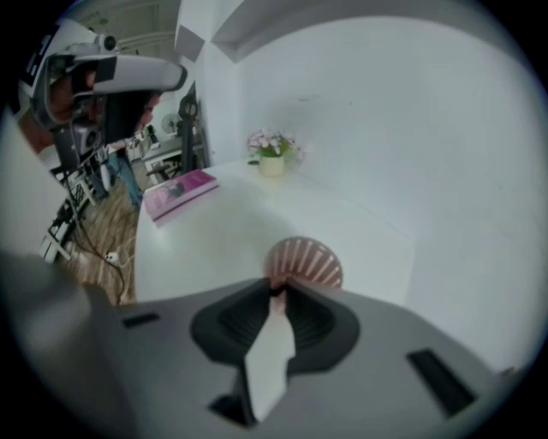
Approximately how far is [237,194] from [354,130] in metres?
0.402

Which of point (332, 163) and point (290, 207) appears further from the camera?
point (332, 163)

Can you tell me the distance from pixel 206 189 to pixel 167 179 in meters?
1.046

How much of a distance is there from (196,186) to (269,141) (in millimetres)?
278

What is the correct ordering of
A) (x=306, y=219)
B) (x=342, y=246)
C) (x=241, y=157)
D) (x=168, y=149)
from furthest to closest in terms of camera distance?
(x=168, y=149)
(x=241, y=157)
(x=306, y=219)
(x=342, y=246)

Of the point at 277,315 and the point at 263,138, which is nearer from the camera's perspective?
the point at 277,315

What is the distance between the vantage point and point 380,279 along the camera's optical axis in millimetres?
207

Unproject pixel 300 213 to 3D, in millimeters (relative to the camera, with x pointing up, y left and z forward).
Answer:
(9, -65, 344)

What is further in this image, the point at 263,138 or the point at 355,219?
the point at 263,138

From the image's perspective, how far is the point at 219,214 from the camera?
12.85 inches

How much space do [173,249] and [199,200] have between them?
0.179m

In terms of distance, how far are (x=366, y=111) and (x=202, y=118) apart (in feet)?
3.305

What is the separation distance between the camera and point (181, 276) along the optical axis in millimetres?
200

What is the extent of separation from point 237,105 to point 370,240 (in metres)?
1.005

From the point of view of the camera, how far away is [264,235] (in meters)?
0.285

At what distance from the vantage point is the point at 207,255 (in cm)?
23.9

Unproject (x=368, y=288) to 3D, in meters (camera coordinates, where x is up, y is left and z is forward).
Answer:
(-0.135, -0.175, 0.196)

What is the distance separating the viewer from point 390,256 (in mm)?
243

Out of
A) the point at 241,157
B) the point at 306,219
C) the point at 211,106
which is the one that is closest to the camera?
the point at 306,219

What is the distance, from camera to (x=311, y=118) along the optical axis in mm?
380

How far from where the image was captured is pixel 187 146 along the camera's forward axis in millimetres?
688

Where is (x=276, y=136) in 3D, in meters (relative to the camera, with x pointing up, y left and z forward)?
(0.272, 0.000, 0.395)

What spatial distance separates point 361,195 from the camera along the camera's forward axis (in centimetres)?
36.8
